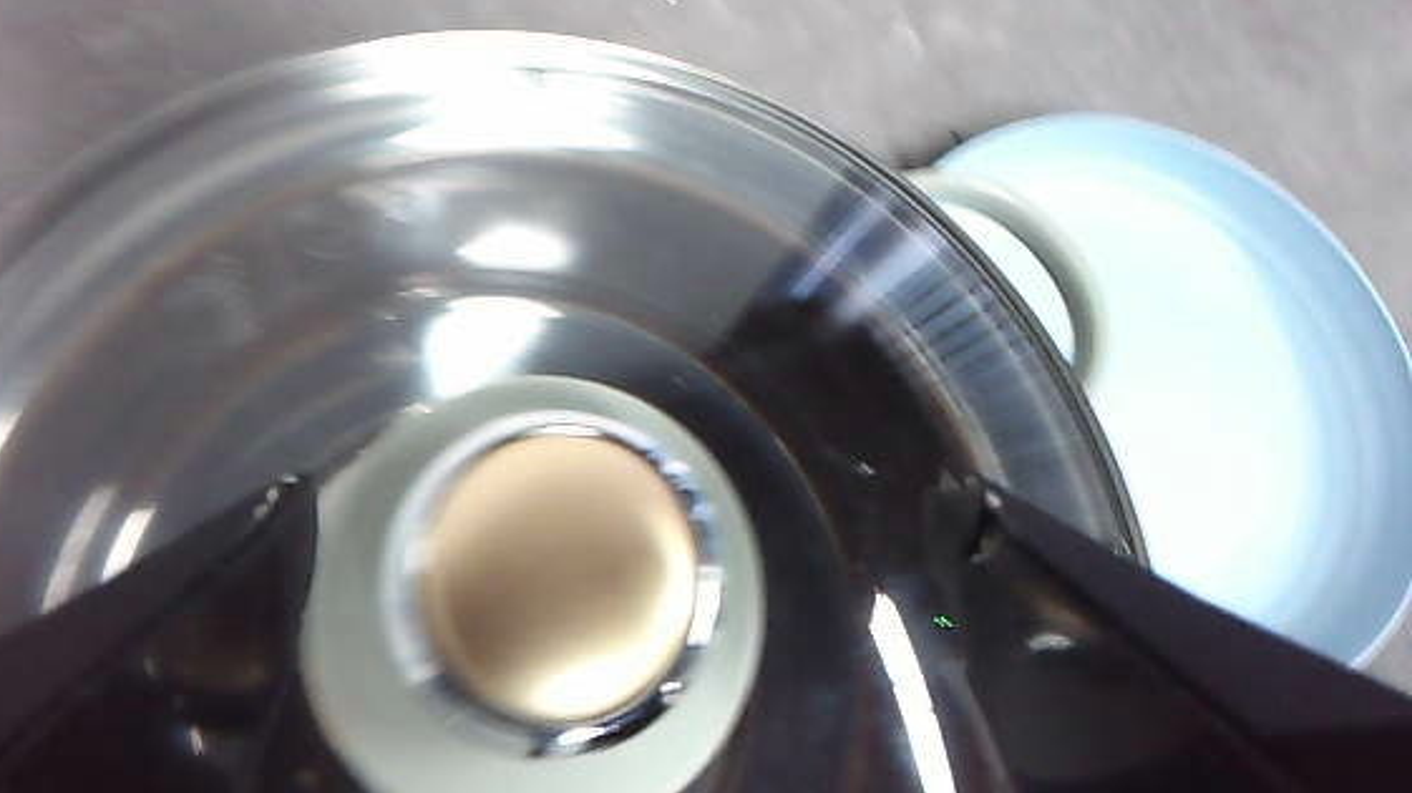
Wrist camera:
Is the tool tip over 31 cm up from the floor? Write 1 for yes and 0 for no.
0.
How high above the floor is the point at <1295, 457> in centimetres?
0.0 cm.
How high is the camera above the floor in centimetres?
35.3 cm.
